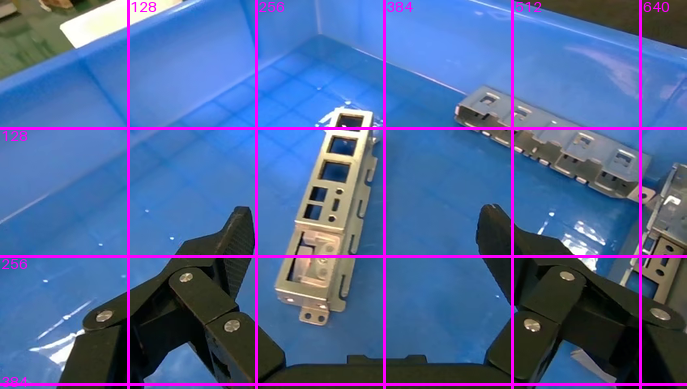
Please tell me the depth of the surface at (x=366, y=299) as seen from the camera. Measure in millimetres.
187 millimeters.
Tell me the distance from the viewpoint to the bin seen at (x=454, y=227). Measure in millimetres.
209 millimeters.
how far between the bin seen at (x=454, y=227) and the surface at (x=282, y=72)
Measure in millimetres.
209 millimeters.
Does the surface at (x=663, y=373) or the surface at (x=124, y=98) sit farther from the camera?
The surface at (x=124, y=98).
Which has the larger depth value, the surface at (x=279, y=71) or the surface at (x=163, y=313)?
The surface at (x=279, y=71).
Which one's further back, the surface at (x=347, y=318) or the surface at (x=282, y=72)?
The surface at (x=282, y=72).
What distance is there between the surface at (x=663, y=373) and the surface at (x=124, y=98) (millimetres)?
306 millimeters.
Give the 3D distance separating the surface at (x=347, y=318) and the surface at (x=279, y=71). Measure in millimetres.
231 millimeters.
